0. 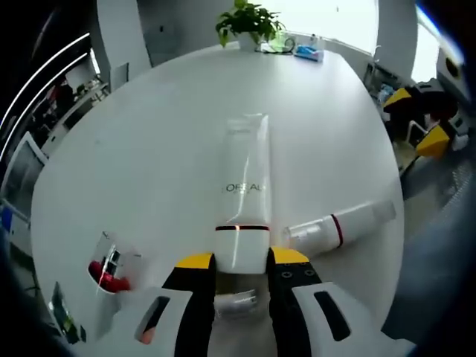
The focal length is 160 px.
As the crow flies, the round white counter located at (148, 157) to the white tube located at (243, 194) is 164 mm.
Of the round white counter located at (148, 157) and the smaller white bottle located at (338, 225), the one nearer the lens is the smaller white bottle.
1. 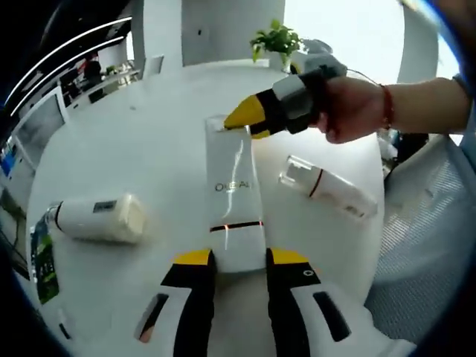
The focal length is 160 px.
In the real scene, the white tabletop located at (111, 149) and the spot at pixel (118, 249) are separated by 198 mm, point to point.
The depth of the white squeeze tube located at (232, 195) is 123 mm.
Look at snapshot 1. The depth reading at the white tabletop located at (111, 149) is 214 mm.
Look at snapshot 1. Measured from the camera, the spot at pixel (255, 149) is 216 mm away.
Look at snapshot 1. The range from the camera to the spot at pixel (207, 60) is 2618 mm.
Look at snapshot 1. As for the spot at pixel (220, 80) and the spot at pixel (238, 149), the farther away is the spot at pixel (220, 80).
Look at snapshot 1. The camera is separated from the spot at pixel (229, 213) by 116 mm.
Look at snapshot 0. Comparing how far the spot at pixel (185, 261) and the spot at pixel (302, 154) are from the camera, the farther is the spot at pixel (302, 154).
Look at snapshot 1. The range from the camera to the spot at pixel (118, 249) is 109 mm.
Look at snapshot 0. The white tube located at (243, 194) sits 118 mm from the camera.
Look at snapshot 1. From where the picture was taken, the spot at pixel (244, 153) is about 146 mm away.
